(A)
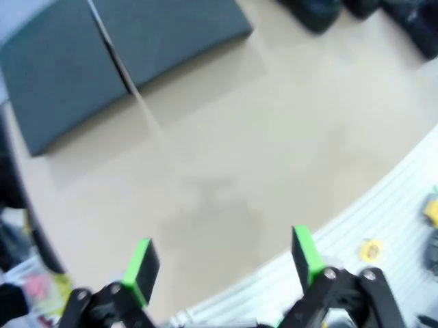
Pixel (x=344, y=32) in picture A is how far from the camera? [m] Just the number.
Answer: 0.433
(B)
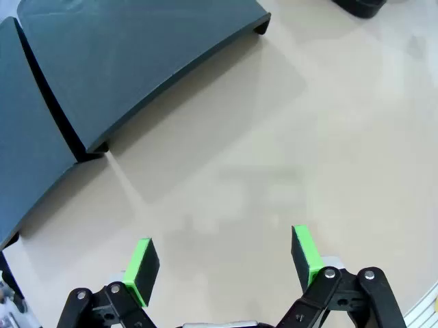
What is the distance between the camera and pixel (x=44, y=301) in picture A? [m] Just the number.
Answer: 1.043
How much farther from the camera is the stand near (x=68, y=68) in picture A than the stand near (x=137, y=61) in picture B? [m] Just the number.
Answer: 0.128
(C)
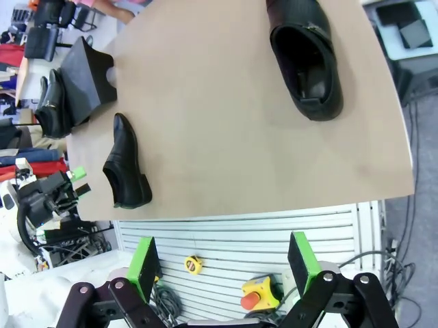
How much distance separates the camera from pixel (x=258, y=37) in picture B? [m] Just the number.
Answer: 0.259
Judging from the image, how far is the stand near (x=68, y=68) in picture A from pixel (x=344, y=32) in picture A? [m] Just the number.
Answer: 0.540
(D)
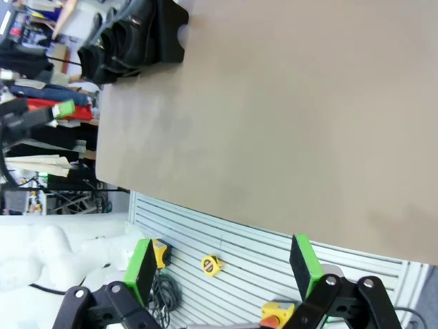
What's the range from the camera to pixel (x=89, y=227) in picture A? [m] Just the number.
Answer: 0.393
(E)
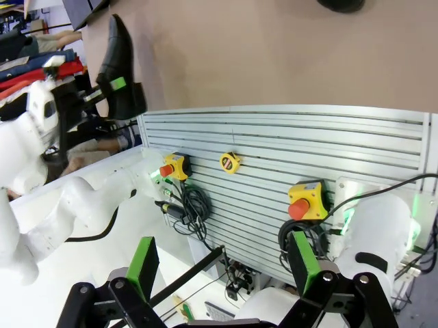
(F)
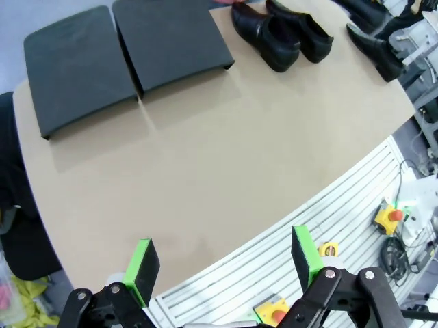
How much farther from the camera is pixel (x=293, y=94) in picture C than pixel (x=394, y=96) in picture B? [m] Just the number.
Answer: 0.086
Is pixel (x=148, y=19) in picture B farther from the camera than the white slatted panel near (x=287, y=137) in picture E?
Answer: no
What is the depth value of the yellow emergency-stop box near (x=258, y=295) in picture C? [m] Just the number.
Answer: 0.552
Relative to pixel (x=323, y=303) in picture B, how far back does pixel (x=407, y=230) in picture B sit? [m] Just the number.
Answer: 0.137
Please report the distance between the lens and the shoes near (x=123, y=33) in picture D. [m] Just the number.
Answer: 0.597
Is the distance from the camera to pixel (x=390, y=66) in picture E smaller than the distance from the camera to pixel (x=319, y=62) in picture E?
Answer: yes
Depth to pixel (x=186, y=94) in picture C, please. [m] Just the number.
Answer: 0.528
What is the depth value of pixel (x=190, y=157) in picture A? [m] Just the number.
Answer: 0.408
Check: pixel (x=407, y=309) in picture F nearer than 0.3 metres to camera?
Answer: no
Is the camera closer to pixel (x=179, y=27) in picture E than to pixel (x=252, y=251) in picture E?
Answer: yes
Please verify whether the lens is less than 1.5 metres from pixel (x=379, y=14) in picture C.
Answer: yes
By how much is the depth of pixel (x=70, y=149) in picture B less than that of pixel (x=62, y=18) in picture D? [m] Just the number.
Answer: 2.688
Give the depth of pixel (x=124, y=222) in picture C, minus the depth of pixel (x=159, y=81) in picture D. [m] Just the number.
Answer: 0.312
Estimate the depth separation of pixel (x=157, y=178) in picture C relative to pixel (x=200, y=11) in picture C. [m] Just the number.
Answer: 0.144
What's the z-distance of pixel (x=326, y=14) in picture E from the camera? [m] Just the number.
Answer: 0.280
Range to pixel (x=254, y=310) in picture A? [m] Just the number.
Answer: 0.524
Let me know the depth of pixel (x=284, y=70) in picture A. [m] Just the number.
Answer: 0.423
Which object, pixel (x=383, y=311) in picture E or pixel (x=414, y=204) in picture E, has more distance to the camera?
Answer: pixel (x=414, y=204) in picture E
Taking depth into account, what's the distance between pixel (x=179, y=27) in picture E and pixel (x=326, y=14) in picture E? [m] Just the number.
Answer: 0.320
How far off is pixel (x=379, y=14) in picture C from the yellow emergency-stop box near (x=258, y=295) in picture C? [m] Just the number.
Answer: 0.973
